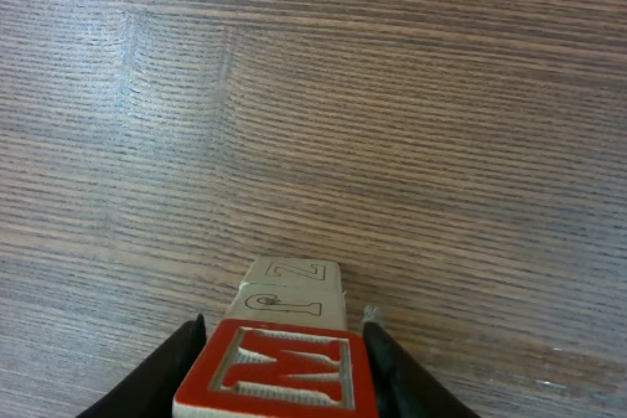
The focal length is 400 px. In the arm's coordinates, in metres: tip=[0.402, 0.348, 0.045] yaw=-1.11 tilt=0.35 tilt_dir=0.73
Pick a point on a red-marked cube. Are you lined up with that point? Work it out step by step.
Red-marked cube: pixel (279, 370)
Spot straight below the gripper: (297, 274)
Error right in the image ~ 0.003 m
Error up in the image ~ 0.008 m (as if seen from straight overhead; perspective puts the point's pixel below the landing spot)
Image right, in the arm's axes = (cos(yaw), sin(yaw)) = (cos(-1.11), sin(-1.11)) = (0.445, -0.896)
Image up, in the arm's axes = (-sin(yaw), cos(yaw)) = (0.896, 0.445)
Move = error right * image right + error up * image up = 0.003 * (0.445, -0.896) + 0.008 * (0.896, 0.445) = (0.009, 0.001) m
Target = tip + move = (0.402, 0.348) + (0.009, 0.001) = (0.411, 0.349) m
Distance to move = sqrt(0.009**2 + 0.001**2) = 0.009 m
Lined up (within 0.02 m)? 0.009 < 0.02, so yes
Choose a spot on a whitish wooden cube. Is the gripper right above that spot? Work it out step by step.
Whitish wooden cube: pixel (301, 306)
Spot straight below the gripper: (297, 274)
Error right in the image ~ 0.005 m
Error up in the image ~ 0.005 m (as if seen from straight overhead; perspective puts the point's pixel below the landing spot)
Image right, in the arm's axes = (cos(yaw), sin(yaw)) = (cos(-1.11), sin(-1.11)) = (0.445, -0.896)
Image up, in the arm's axes = (-sin(yaw), cos(yaw)) = (0.896, 0.445)
Move = error right * image right + error up * image up = 0.005 * (0.445, -0.896) + 0.005 * (0.896, 0.445) = (0.007, -0.002) m
Target = tip + move = (0.402, 0.348) + (0.007, -0.002) = (0.409, 0.346) m
Distance to move = sqrt(0.007**2 + (-0.002)**2) = 0.007 m
Lined up (within 0.02 m)? 0.007 < 0.02, so yes
